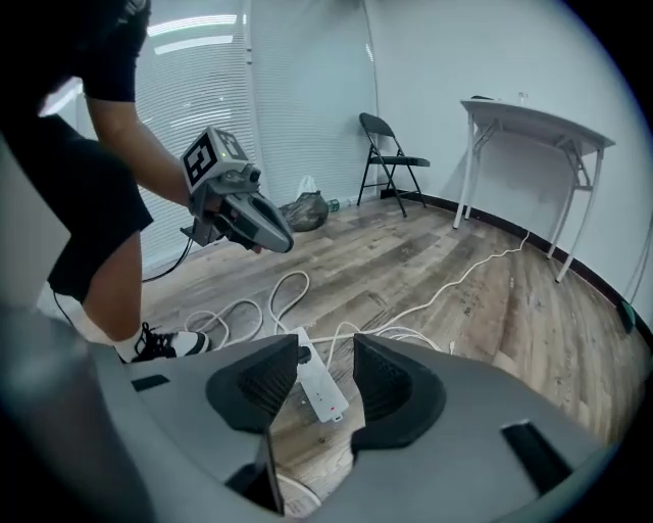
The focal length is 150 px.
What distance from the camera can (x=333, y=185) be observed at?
3.955 feet

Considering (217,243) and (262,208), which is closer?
(262,208)

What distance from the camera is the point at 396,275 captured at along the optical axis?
0.51 meters

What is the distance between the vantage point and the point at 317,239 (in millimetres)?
785

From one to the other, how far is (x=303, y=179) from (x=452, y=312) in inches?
40.01

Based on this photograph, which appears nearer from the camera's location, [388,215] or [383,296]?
[383,296]

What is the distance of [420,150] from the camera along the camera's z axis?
1.12 meters

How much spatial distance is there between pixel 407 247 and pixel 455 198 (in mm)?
1003

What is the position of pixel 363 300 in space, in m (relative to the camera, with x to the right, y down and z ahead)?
(0.111, 0.131, 0.431)

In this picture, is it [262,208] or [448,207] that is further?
[448,207]

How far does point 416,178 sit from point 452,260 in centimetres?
114.1

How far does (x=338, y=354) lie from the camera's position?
1.001ft

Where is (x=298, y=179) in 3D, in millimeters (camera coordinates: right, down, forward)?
(-197, -554, 1033)

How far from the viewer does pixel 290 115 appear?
78.5 centimetres

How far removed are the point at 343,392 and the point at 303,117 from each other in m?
1.36

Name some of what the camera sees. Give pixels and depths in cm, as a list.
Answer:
- power strip (319,388): 23.8 cm
- black plug (304,355): 26.8 cm

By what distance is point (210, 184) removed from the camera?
0.15 meters

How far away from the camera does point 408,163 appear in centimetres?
88.8
